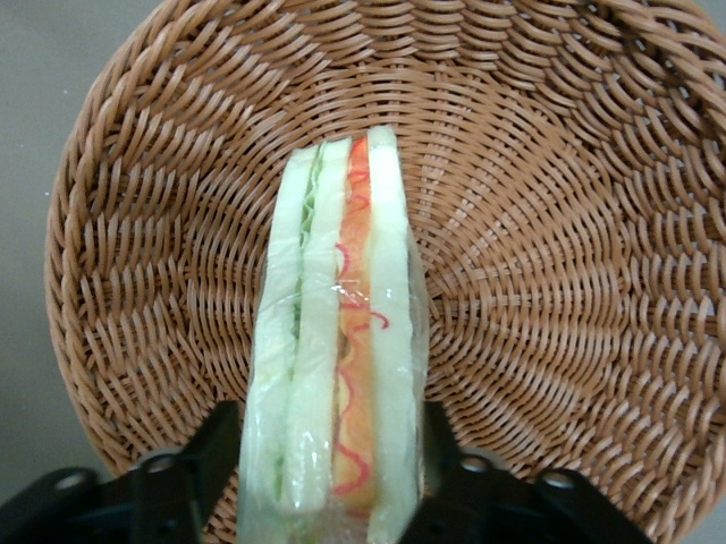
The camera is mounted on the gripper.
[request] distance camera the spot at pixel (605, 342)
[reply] 8.3 inches or so.
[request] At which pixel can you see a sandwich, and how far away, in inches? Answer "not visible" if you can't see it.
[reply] (335, 341), 5.2 inches
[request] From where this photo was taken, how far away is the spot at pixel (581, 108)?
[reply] Around 7.2 inches.
